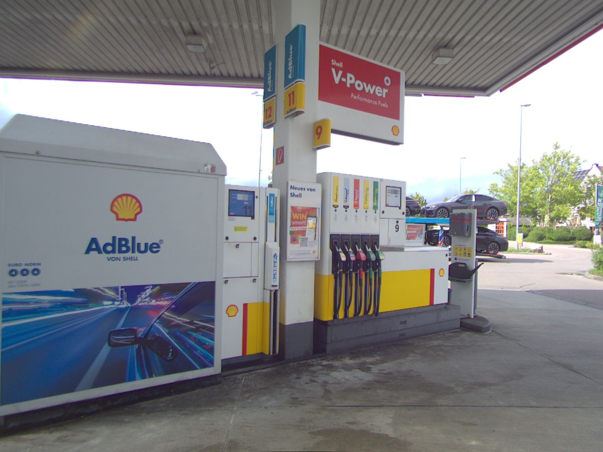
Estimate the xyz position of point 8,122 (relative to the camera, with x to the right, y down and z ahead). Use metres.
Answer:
(-2.15, -0.73, 2.75)

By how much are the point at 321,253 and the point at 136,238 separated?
208cm

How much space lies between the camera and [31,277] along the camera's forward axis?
2.80 m

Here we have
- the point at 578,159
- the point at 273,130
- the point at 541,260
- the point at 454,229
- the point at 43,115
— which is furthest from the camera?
the point at 578,159

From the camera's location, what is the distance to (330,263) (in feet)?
14.6

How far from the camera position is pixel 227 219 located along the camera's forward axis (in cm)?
382

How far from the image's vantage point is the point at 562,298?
353 inches

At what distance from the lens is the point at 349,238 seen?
455 centimetres

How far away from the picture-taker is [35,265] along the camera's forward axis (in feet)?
9.27

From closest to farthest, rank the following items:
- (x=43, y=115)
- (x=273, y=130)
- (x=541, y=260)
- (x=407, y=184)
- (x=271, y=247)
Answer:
(x=43, y=115)
(x=271, y=247)
(x=273, y=130)
(x=407, y=184)
(x=541, y=260)

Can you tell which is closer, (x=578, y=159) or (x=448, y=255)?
(x=448, y=255)

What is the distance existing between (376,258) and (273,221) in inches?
60.2

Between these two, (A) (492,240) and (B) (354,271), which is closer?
(B) (354,271)

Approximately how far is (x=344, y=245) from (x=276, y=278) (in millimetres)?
895

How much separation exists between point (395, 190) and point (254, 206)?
6.88ft

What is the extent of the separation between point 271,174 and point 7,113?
2.46 m

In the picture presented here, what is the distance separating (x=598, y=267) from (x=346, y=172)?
1544cm

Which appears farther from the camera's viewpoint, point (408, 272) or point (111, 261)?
point (408, 272)

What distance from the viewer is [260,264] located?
13.1 ft

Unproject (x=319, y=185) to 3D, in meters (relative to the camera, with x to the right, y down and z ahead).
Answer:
(0.22, -0.47, 4.48)

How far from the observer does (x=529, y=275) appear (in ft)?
43.9

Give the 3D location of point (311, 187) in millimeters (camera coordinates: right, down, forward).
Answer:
(114, -430, 4306)

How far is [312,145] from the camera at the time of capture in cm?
433
